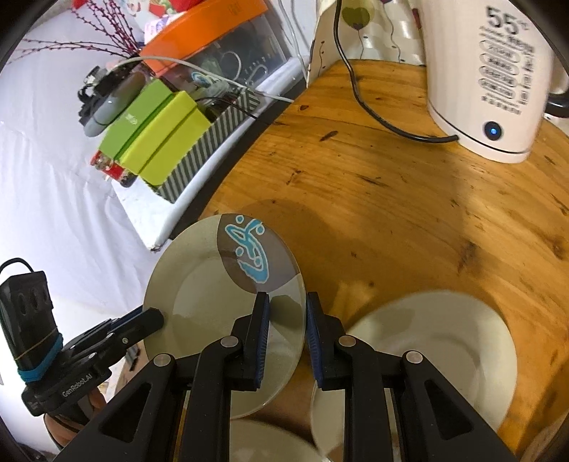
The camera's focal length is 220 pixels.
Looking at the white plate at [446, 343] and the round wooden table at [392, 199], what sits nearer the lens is the white plate.
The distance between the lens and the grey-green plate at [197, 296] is 16 cm.
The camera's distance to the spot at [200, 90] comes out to 31 cm.
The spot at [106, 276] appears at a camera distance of 84 cm.
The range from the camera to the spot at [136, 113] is 25 cm.
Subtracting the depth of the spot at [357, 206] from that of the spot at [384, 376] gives -12 cm.
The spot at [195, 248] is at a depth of 17 cm.
